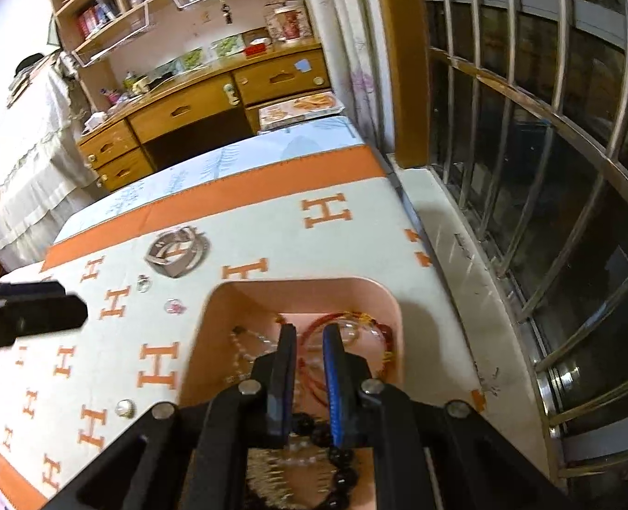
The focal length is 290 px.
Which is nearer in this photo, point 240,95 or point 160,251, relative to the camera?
point 160,251

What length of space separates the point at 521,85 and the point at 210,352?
0.567 meters

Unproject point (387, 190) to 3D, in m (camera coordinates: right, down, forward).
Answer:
(0.079, -0.068, 0.289)

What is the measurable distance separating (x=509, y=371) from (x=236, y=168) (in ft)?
2.046

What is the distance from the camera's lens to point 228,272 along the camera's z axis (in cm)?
26.2

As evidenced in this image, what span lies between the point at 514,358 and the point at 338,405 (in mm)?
575

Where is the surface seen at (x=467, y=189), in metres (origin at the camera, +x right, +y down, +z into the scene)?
(0.405, -0.172, 0.653)

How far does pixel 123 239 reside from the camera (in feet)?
1.146

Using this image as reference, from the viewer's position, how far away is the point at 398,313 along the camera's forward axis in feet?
0.492

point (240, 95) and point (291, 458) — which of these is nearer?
point (291, 458)

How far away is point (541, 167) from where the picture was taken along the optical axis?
33.3cm

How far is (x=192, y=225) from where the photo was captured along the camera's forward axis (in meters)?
0.325

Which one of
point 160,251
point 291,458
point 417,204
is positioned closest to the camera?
point 291,458

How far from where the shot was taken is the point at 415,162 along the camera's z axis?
0.881 meters

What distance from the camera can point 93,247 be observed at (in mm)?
365

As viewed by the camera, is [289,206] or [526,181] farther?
[526,181]

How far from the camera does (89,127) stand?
937 mm

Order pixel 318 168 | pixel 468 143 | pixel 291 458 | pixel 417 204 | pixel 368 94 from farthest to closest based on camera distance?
pixel 368 94
pixel 417 204
pixel 468 143
pixel 318 168
pixel 291 458

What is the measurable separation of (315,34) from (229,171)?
950 millimetres

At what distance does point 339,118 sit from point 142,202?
0.364 m

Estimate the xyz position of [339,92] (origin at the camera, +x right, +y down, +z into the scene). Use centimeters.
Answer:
(9.7, -60.5, 92.8)

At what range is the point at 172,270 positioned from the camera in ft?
0.868

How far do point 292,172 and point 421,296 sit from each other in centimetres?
22.8
